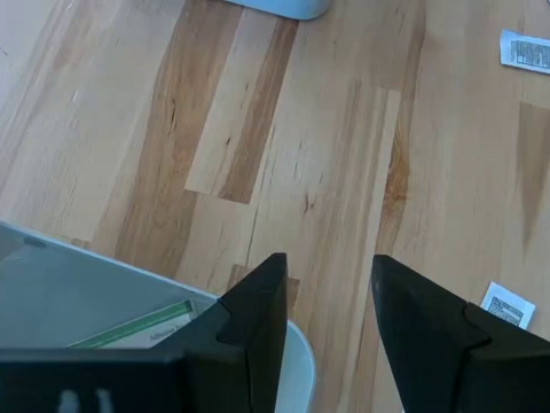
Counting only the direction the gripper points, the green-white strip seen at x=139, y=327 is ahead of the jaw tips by 8.5 centimetres.
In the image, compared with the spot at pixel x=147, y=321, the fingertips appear higher.
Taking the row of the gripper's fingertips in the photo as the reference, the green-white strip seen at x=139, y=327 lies below it.
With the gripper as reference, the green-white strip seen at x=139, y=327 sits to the left.
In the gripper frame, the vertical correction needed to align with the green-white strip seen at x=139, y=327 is 8.4 centimetres down.
